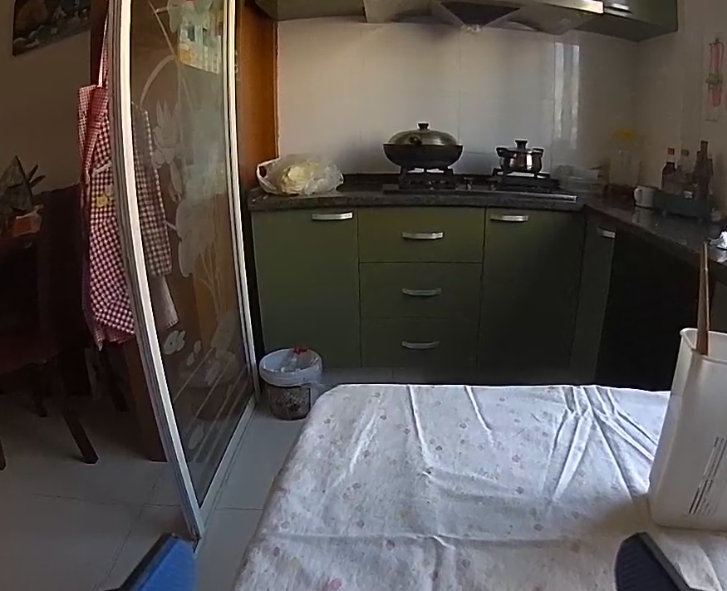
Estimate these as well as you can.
closest between the point at column 562, row 66 and the point at column 218, row 568:
The point at column 218, row 568.
closest between the point at column 262, row 36 and the point at column 123, row 486:
The point at column 123, row 486.
closest between the point at column 722, row 167 and the point at column 637, row 258:
The point at column 637, row 258.
the point at column 405, row 253 z distance from camera:
193 centimetres.
